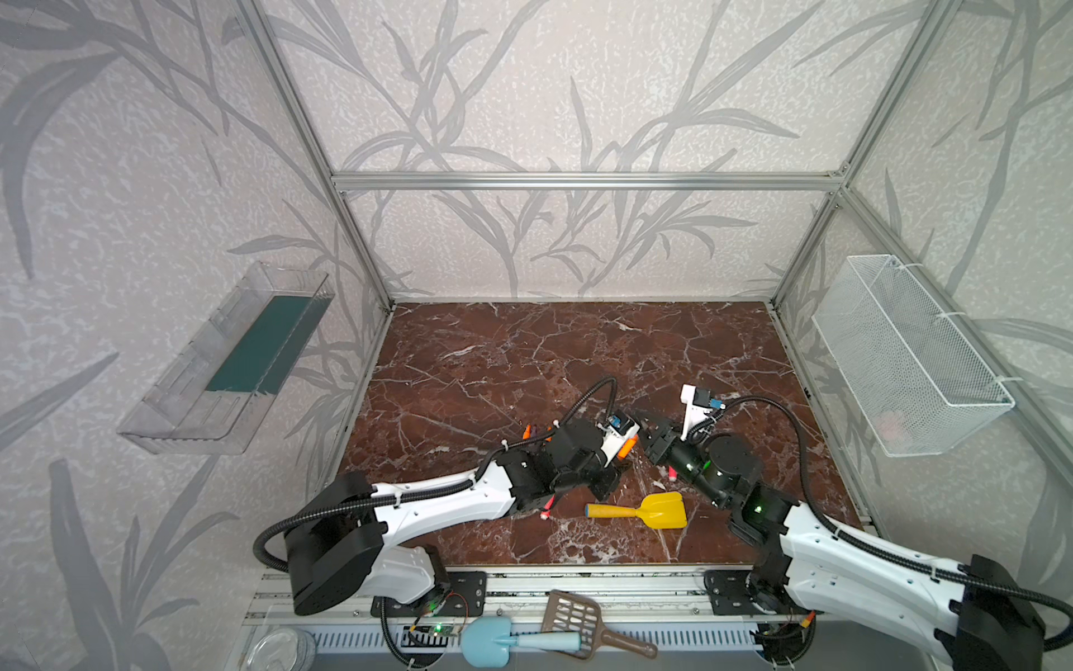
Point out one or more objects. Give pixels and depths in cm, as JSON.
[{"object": "yellow toy shovel", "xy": [659, 510], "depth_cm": 84.0}, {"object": "white wire mesh basket", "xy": [911, 393], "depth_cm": 78.4}]
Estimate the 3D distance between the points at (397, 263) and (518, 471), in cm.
81.7
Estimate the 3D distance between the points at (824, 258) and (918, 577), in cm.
83.4
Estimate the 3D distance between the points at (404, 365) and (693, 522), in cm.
79.2
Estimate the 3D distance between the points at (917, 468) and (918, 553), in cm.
41.7
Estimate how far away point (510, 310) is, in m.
1.22
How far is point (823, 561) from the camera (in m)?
0.54
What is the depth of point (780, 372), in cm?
107.8
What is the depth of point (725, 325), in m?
1.19
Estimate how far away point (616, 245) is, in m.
1.14
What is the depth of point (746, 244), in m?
1.14
